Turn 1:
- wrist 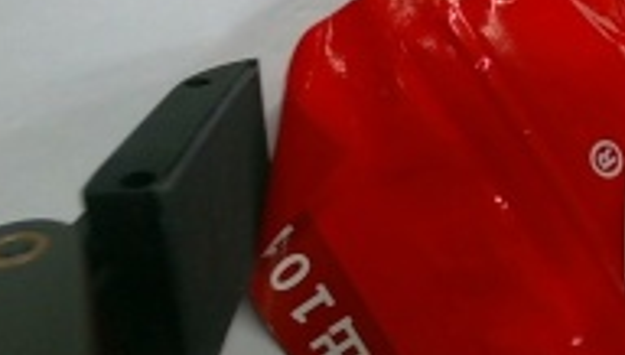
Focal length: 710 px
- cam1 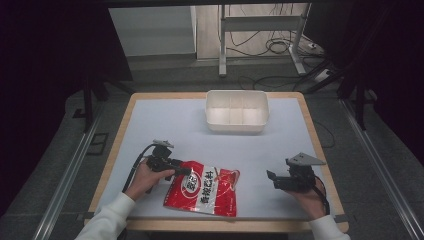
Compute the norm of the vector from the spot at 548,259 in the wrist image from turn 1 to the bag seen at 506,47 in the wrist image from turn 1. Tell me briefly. It's about 31 mm.
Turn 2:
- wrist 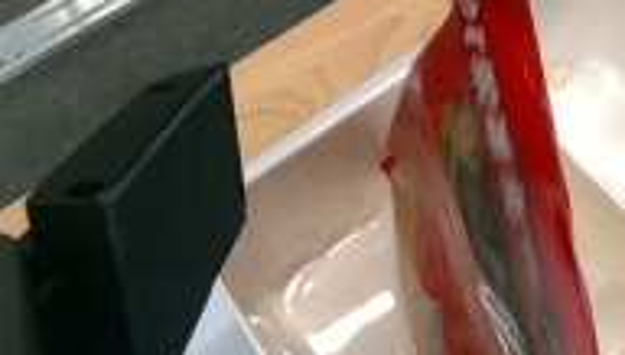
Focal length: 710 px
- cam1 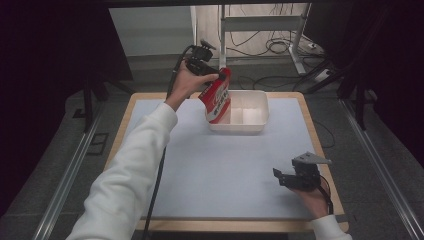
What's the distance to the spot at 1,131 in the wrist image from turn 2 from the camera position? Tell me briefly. It's 1115 mm away.
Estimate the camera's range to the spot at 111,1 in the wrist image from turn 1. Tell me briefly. It's about 110 mm away.
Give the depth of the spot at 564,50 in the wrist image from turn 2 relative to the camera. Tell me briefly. It's roughly 341 mm from the lens.
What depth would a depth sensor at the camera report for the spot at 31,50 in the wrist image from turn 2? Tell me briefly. Looks like 1170 mm.
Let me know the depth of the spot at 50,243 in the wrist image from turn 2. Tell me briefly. I'd estimate 77 mm.
